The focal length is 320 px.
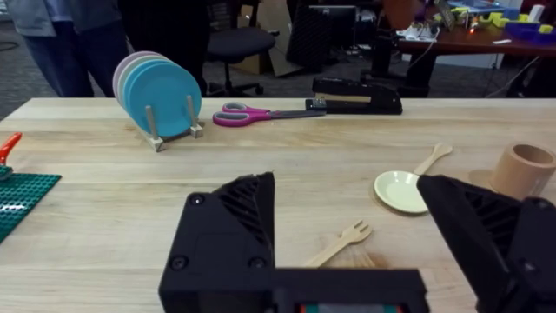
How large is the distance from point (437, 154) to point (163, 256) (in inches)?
16.72

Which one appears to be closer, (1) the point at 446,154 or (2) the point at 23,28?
(1) the point at 446,154

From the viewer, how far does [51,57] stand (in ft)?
4.765

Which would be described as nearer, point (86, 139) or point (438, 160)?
point (438, 160)

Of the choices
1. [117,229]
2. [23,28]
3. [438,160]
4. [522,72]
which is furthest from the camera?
[522,72]

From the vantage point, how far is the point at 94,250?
1.161ft

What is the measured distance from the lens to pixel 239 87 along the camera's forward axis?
2476mm

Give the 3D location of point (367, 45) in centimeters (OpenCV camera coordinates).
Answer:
(98.8, -122.9, 341.7)

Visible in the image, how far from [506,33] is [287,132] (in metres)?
1.460

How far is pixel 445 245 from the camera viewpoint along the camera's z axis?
36.1 cm

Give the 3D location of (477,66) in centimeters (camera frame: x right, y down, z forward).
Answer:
(205.7, -94.7, 322.1)

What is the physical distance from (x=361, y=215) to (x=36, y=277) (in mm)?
367

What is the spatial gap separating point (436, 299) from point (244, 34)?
2102mm

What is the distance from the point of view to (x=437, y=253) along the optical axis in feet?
1.156

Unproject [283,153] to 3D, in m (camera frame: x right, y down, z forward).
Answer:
(0.013, -0.010, 0.504)

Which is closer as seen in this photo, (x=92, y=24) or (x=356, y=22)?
(x=92, y=24)

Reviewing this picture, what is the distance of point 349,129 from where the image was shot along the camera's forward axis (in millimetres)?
561

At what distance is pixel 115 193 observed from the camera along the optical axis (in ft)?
1.408

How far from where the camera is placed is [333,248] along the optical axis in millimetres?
355

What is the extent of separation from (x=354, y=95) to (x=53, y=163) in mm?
512

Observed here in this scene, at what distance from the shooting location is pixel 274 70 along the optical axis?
2.967 m

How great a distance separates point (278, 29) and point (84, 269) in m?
2.859

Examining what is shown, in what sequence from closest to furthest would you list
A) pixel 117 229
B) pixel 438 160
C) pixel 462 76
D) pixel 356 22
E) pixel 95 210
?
pixel 117 229 → pixel 95 210 → pixel 438 160 → pixel 462 76 → pixel 356 22
